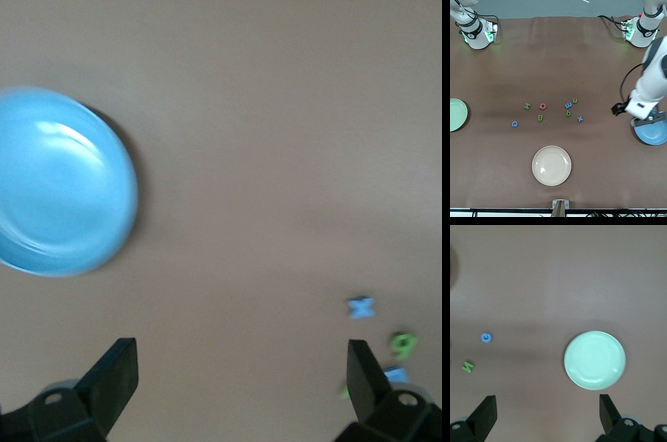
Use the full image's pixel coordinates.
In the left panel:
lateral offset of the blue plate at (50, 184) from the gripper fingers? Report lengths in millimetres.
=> 236mm to the left
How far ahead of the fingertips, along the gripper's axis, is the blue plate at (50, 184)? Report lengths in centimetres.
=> approx. 25.1cm
